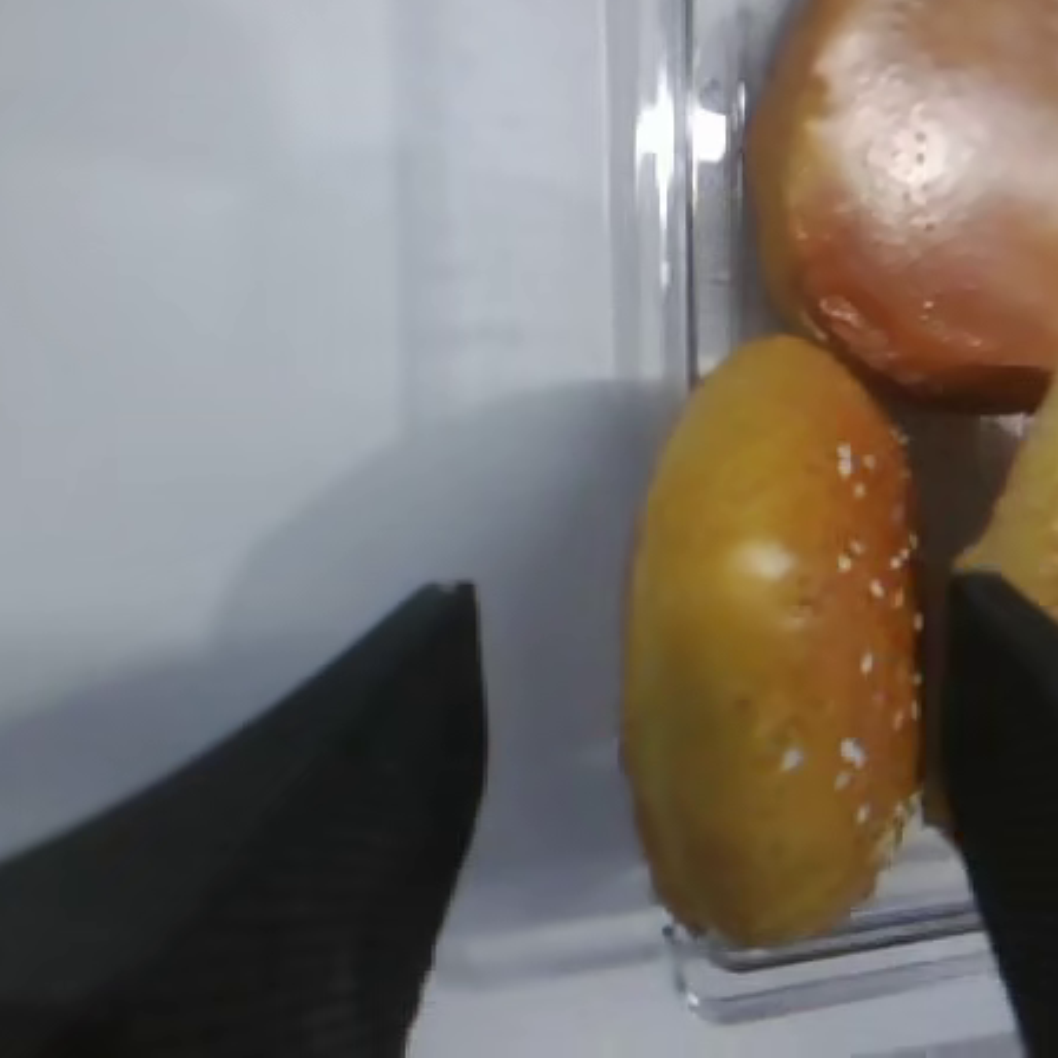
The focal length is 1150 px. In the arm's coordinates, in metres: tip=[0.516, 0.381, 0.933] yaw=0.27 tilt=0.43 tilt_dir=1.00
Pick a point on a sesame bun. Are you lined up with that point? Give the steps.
Sesame bun: at (774, 632)
Where the gripper would land: (653, 652)
Error right in the image: about 0.014 m
Error up in the image: about 0.002 m
Image right, in the arm's axes = (cos(yaw), sin(yaw)) = (cos(0.27), sin(0.27)) = (0.964, 0.267)
Image up, in the arm's axes = (-sin(yaw), cos(yaw)) = (-0.267, 0.964)
Move = error right * image right + error up * image up = 0.014 * (0.964, 0.267) + 0.002 * (-0.267, 0.964) = (0.013, 0.006) m
Goal = tip + move = (0.516, 0.381) + (0.013, 0.006) = (0.529, 0.387) m
Length of the move = sqrt(0.013^2 + 0.006^2) = 0.014 m
Lined up (within 0.02 m)? 0.014 < 0.02, so yes
